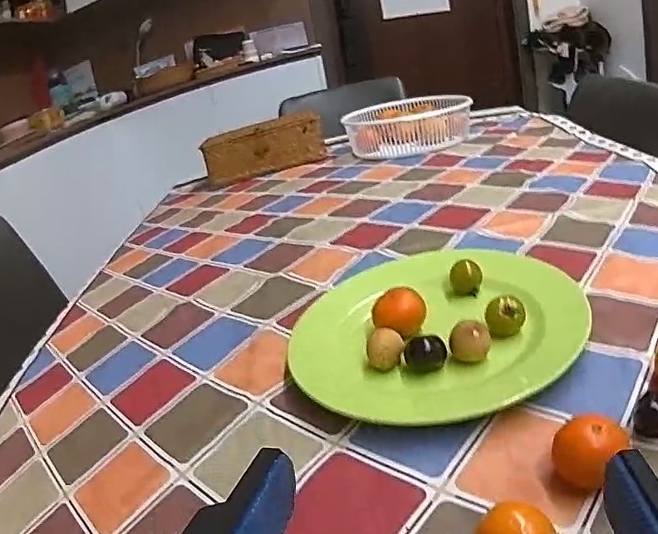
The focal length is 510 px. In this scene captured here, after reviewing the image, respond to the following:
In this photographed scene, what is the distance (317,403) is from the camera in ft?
1.027

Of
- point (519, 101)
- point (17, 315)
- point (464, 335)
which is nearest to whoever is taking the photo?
point (464, 335)

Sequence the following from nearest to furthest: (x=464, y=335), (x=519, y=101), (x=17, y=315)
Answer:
(x=464, y=335), (x=17, y=315), (x=519, y=101)

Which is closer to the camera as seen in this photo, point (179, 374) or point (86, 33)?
point (179, 374)

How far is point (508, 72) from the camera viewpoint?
94.60 inches

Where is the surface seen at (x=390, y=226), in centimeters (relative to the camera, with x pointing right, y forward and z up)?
(7.4, 61.5, 4.9)

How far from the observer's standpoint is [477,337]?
1.047 feet

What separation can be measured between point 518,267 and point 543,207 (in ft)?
0.640

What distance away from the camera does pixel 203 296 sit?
0.567 m

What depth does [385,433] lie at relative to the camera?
0.299m

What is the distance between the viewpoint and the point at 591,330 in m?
0.333

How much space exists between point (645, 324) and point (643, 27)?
1.914 m

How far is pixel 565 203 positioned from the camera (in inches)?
22.05

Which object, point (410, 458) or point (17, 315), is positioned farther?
point (17, 315)

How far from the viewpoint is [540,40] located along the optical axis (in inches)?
80.30

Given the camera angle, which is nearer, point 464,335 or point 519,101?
point 464,335

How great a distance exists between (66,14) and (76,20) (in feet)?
0.399

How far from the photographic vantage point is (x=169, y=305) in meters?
0.572

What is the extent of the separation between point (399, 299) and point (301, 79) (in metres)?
1.831

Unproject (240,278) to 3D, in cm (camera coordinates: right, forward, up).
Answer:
(-10.2, 58.1, -1.2)

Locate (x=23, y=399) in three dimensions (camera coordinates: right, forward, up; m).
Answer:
(-0.340, 0.471, -0.126)

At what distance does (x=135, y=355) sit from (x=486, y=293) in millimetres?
342

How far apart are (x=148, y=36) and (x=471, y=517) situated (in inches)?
96.25
